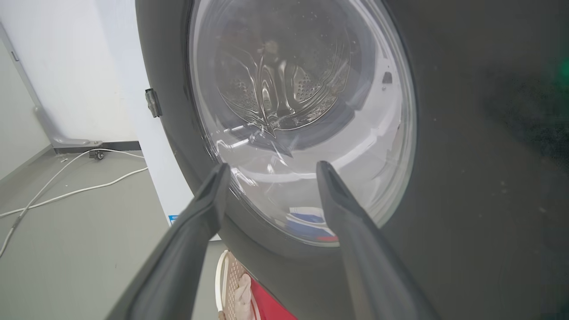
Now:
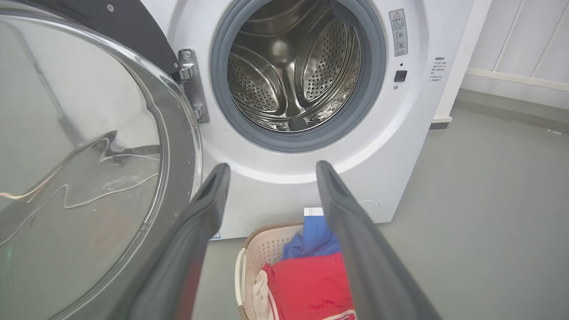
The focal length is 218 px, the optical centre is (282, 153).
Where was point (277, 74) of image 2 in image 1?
[270, 73]
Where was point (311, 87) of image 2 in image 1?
[301, 89]
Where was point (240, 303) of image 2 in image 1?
[220, 308]
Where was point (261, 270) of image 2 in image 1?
[244, 274]
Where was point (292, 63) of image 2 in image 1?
[282, 64]
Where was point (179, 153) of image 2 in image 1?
moved
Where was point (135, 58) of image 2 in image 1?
moved
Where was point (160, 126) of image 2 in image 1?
moved
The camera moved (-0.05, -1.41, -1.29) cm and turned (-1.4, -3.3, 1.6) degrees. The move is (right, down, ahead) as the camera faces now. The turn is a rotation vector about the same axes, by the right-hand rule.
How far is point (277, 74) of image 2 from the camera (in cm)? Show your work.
Match in image 1: (270, 73)
Lens distortion: small
Corrected for the turn = (270, 73) rotated by (1.4, 3.3, -1.6) degrees = (280, 67)
Parallax in y = 67 - 74 = -7 px, too small to triangulate
Depth by eye ~ 77.5 cm
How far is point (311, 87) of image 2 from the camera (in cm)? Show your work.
Match in image 1: (301, 89)
Lens distortion: small
Corrected for the turn = (301, 89) rotated by (1.4, 3.3, -1.6) degrees = (312, 82)
Parallax in y = 82 - 87 = -5 px, too small to triangulate
Depth by eye ~ 79.0 cm
